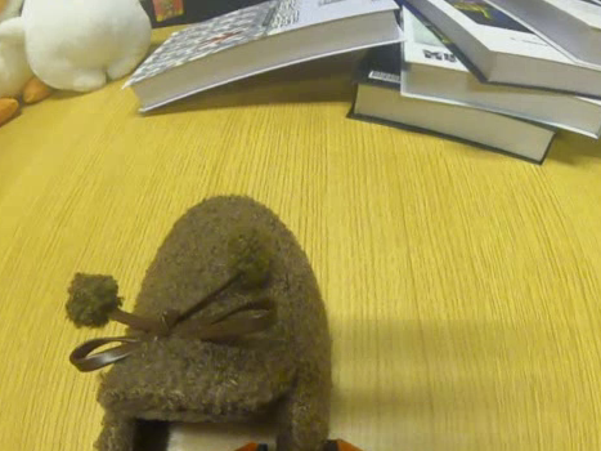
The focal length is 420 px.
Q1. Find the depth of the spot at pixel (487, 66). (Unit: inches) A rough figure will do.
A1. 10 inches

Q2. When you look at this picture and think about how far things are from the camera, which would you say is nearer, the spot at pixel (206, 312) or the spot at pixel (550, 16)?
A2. The spot at pixel (206, 312)

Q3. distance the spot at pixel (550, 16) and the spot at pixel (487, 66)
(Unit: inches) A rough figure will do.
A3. 4 inches

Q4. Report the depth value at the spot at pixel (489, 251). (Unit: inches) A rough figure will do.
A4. 9 inches

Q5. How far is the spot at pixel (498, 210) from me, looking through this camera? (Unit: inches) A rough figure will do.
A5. 10 inches

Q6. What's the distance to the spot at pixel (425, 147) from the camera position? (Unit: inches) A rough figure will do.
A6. 12 inches

